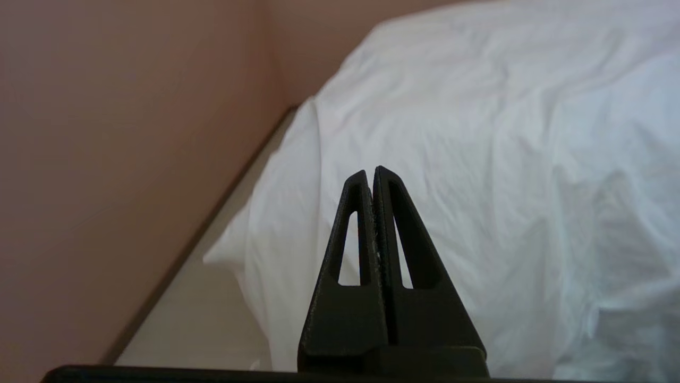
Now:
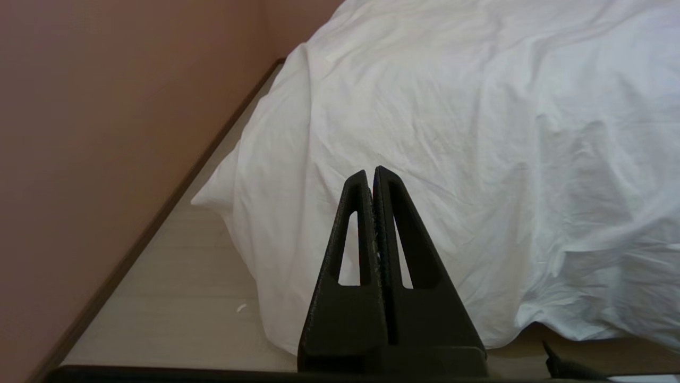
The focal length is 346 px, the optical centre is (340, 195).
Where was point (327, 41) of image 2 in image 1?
[336, 96]
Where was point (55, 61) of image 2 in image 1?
[78, 123]
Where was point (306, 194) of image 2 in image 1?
[318, 253]
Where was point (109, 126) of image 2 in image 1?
[126, 181]
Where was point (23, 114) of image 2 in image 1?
[45, 174]
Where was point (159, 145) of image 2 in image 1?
[174, 196]
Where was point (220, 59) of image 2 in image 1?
[233, 110]
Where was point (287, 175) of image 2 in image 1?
[299, 233]
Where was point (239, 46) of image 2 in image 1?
[252, 96]
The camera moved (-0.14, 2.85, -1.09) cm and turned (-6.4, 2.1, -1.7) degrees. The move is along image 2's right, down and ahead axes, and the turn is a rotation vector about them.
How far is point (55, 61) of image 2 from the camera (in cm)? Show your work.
In image 1: (78, 123)
Lens distortion: small
Without the rotation = (78, 123) rotated by (6.4, -2.1, 1.7) degrees = (51, 70)
Disparity in y = 70 − 61 = 9 px, too small to triangulate
Estimated depth ≈ 93.3 cm
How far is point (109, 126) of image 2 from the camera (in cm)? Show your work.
In image 1: (126, 181)
Lens distortion: small
Without the rotation = (126, 181) rotated by (6.4, -2.1, 1.7) degrees = (106, 134)
Disparity in y = 134 − 126 = 8 px, too small to triangulate
Estimated depth ≈ 110.1 cm
